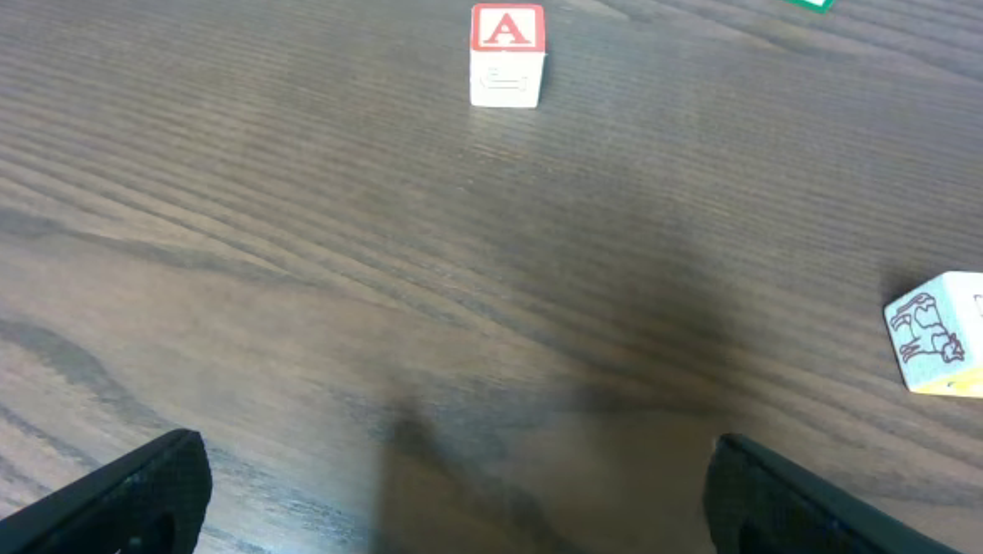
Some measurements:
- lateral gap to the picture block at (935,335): right: 15.3 centimetres
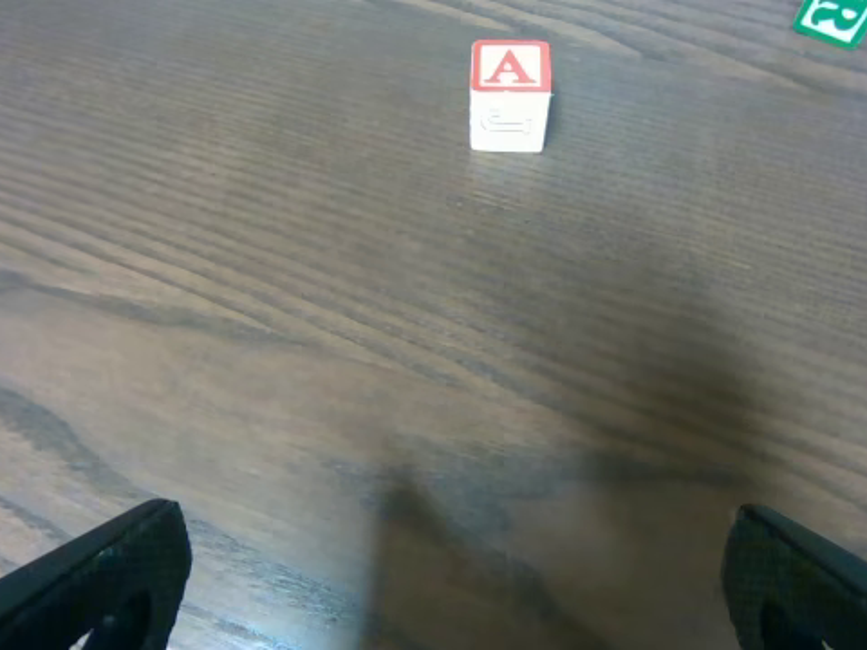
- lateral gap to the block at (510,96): right: 2.3 centimetres
